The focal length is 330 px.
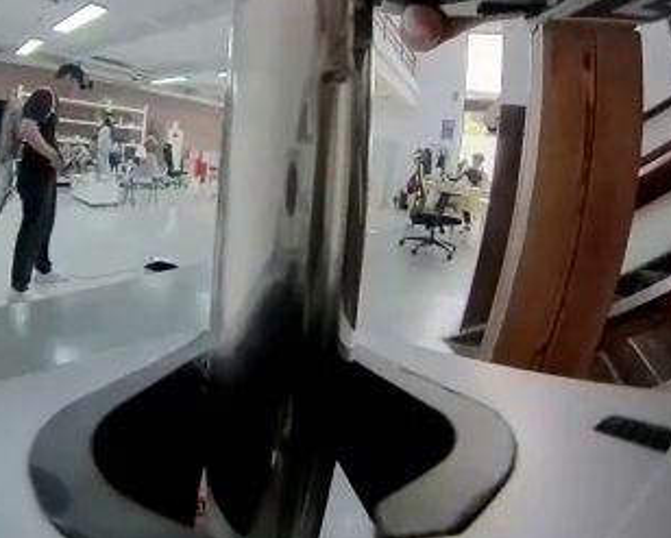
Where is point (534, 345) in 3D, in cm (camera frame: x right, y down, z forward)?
(29.9, 12.5, 49.0)

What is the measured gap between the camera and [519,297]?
1.573 feet

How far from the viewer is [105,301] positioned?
153.9 cm

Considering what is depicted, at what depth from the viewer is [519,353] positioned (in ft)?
1.645

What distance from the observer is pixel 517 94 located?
152.6cm

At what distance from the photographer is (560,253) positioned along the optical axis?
0.445 meters

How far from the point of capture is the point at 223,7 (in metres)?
2.655

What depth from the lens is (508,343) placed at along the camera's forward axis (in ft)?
1.649

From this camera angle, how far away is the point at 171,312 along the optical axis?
1.627 metres

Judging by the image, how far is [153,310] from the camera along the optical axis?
160.1 centimetres
